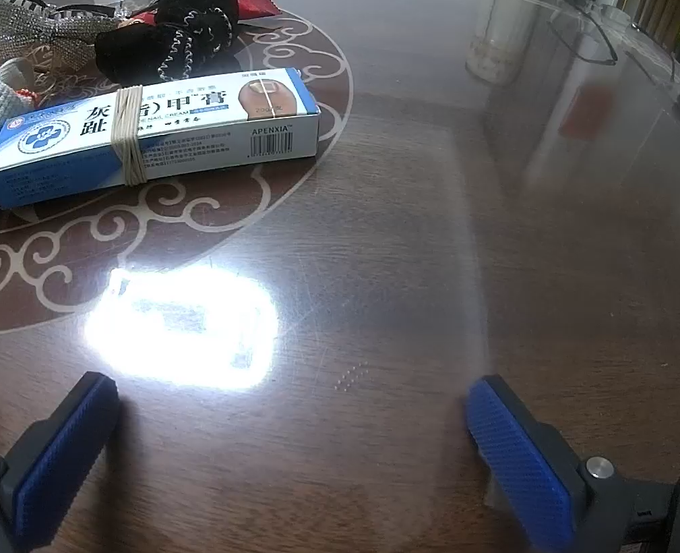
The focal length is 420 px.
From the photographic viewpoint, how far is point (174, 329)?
0.12 metres

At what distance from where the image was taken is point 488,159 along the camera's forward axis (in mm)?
182

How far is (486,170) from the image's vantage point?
17.7 cm

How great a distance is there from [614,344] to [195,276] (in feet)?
0.52

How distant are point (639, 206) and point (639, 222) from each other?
0.047ft

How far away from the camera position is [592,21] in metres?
0.35

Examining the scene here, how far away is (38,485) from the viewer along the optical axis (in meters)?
0.06

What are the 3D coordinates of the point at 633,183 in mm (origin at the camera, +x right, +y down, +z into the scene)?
(173, -50, 192)

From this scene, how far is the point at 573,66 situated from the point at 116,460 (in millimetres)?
384

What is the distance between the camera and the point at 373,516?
0.322ft

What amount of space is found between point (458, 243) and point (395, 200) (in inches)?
1.18

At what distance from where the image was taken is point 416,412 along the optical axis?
0.12m

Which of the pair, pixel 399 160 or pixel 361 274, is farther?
pixel 399 160

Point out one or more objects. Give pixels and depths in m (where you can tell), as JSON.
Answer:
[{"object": "blue-and-white cream box", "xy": [154, 139], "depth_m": 0.136}, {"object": "glass-topped round table", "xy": [518, 212]}]

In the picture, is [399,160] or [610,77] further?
[610,77]

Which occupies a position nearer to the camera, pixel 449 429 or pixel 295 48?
pixel 449 429

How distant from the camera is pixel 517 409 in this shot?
9.3 centimetres

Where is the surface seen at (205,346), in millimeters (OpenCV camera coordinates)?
(-40, 21, 120)
